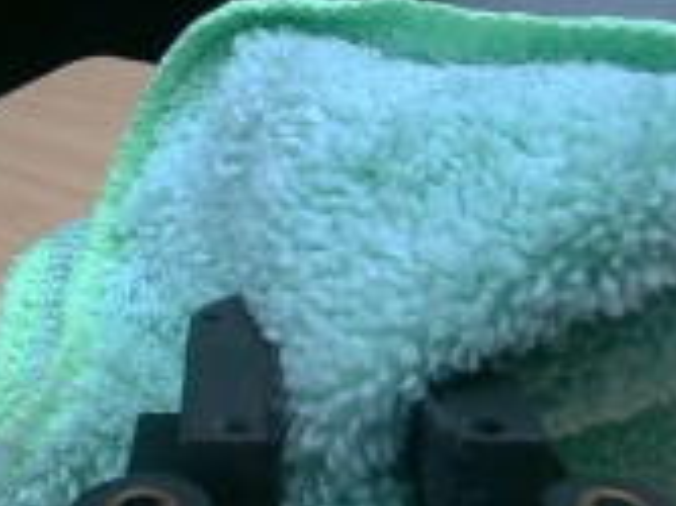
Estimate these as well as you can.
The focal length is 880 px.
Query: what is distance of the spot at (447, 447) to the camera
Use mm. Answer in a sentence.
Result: The distance from the camera to the spot at (447, 447) is 74 millimetres.
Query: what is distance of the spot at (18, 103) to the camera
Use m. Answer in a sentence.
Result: Along the camera's viewing axis, the spot at (18, 103) is 0.633 metres out.
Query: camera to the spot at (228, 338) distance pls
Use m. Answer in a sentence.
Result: Measured from the camera, the spot at (228, 338) is 0.086 metres away.
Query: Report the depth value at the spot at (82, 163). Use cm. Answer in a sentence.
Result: The camera is separated from the spot at (82, 163) by 53.4 centimetres.
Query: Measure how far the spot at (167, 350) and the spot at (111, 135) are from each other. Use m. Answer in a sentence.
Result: The direct distance between the spot at (167, 350) and the spot at (111, 135) works out to 0.499 metres.
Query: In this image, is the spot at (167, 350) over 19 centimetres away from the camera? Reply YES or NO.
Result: NO.
